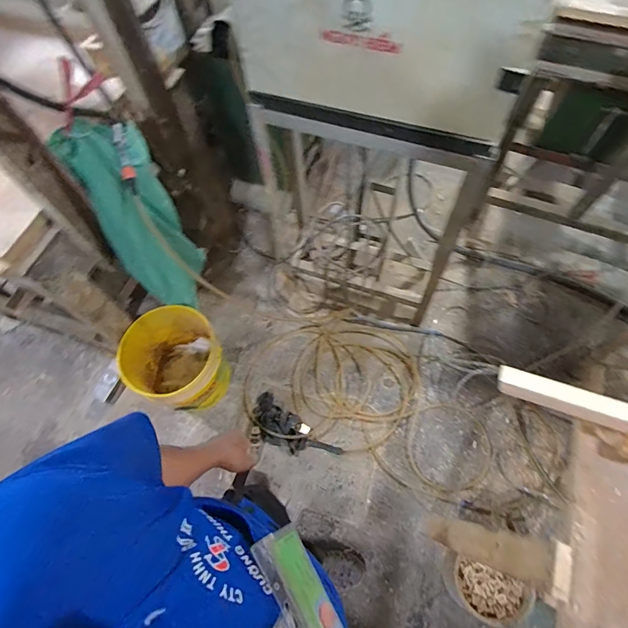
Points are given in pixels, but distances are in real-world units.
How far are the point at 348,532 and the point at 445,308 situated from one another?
952 millimetres

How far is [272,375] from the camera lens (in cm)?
159.7

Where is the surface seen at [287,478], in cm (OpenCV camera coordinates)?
(-9.4, 59.5, 139.7)

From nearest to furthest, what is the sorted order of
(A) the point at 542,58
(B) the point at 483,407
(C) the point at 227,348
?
(A) the point at 542,58 < (B) the point at 483,407 < (C) the point at 227,348

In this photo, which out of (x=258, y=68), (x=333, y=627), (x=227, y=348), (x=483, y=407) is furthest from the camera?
(x=227, y=348)

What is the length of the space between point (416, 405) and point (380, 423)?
15.6 cm

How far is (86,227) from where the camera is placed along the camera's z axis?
104.3 cm

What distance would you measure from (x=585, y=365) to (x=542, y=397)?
0.98 meters

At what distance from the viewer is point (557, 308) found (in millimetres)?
1836

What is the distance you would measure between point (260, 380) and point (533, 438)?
105.6 centimetres

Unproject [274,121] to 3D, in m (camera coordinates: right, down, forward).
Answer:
(-0.120, -0.582, 1.170)

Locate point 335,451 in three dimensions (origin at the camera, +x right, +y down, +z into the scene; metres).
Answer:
(0.079, 0.517, 1.453)

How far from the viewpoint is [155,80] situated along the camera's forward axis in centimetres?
108.1

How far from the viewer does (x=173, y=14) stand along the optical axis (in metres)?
1.70

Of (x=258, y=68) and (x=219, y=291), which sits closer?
(x=258, y=68)

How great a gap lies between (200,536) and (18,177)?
2.899ft

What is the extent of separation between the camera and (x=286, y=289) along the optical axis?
175.8 cm

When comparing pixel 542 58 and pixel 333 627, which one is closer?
pixel 333 627

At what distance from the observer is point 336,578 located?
1.23 m

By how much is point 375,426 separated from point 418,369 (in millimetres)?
294

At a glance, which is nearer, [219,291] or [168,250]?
[168,250]

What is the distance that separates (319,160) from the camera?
2.02 m

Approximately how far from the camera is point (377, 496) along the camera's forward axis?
1.39 meters
